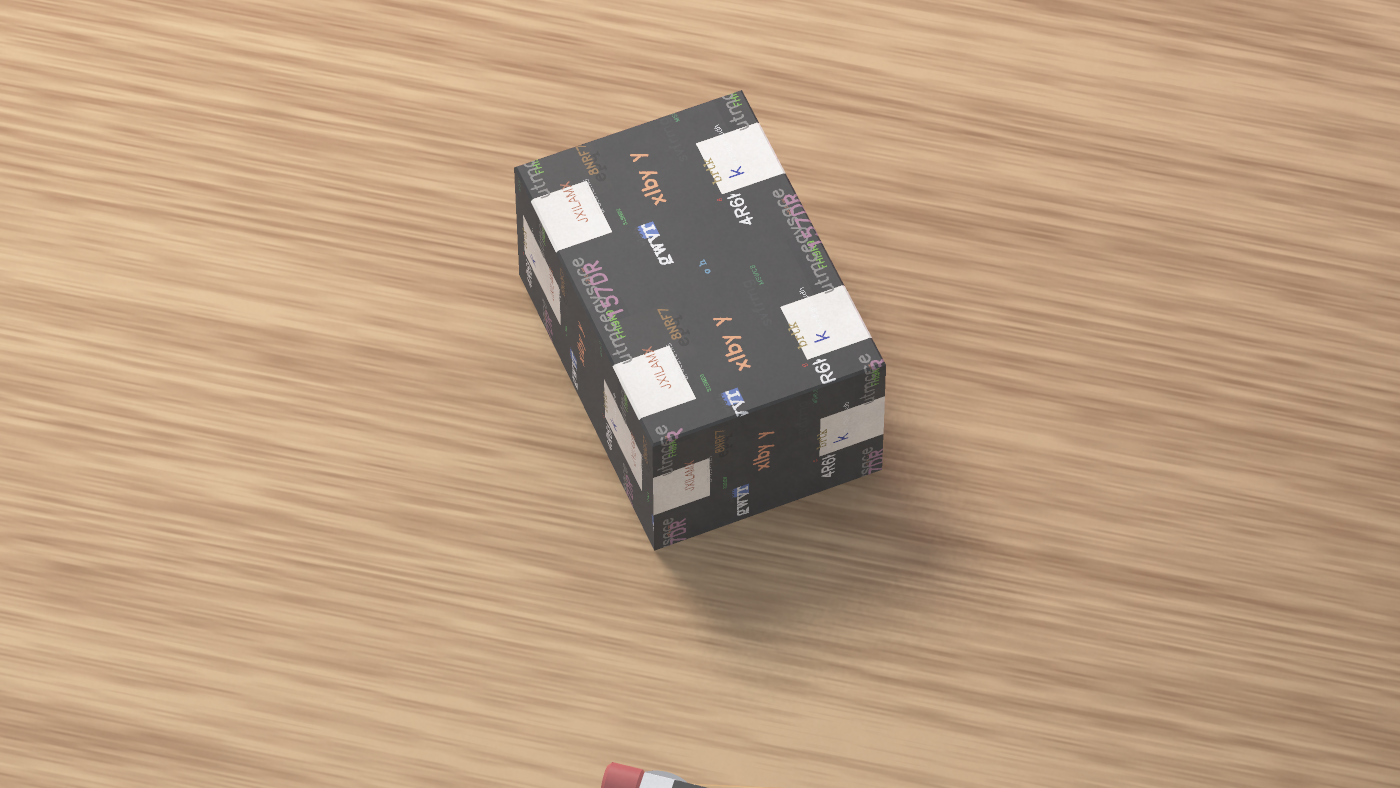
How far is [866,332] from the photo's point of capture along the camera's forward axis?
1.941 meters

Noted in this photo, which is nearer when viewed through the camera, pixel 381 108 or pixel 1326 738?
pixel 1326 738

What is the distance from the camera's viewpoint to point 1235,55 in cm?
207.8

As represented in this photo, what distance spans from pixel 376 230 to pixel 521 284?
0.174 ft

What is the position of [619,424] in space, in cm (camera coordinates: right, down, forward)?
(-2.6, 1.0, 195.5)

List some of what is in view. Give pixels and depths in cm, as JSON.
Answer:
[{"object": "box", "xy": [700, 319], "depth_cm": 194.4}]

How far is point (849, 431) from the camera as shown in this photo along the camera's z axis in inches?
77.11

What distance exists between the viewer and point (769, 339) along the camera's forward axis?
1940 millimetres

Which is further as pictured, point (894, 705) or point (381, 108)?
point (381, 108)

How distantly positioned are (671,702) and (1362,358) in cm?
26.0

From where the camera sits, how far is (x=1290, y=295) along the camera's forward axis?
79.69 inches

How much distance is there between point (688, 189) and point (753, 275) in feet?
0.129

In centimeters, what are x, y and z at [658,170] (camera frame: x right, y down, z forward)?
(-1.3, -7.2, 197.6)

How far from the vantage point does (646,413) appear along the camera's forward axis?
75.77 inches

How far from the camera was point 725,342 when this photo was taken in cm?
193.9

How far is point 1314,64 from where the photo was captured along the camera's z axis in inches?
81.74

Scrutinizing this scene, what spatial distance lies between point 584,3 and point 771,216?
0.522 feet
